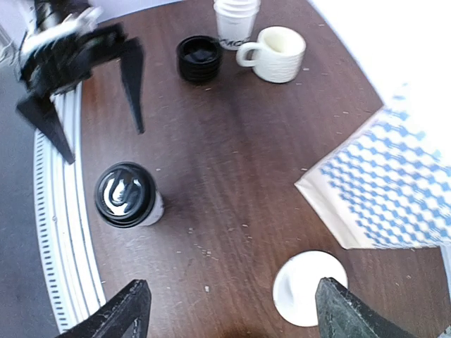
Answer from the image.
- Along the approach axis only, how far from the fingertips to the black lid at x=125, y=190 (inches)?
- 7.1 inches
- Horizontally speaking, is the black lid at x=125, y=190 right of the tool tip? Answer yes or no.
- no
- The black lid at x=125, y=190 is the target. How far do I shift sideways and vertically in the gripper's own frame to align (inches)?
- 5.2 inches to the left and 2.0 inches down
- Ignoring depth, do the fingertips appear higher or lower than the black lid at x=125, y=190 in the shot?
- lower
